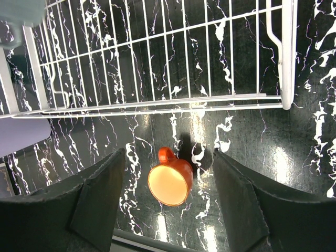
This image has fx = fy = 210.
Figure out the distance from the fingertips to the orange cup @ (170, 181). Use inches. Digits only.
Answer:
5.9
